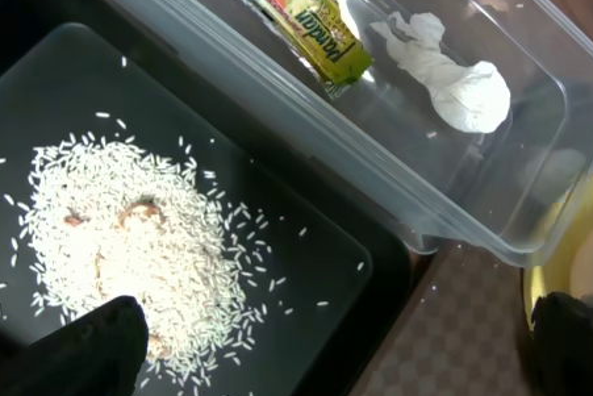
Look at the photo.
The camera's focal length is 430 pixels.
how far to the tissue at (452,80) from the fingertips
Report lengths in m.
0.222 m
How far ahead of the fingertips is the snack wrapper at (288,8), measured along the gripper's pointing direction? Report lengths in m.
0.224 m
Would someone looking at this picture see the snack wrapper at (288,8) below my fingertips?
no
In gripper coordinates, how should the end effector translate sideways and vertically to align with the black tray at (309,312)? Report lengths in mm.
17 mm left / 134 mm down
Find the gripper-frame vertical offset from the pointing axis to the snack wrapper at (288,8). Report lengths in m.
0.042 m up
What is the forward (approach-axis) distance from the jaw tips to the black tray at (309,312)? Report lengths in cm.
13.6 cm
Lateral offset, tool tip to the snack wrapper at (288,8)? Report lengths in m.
0.032 m left
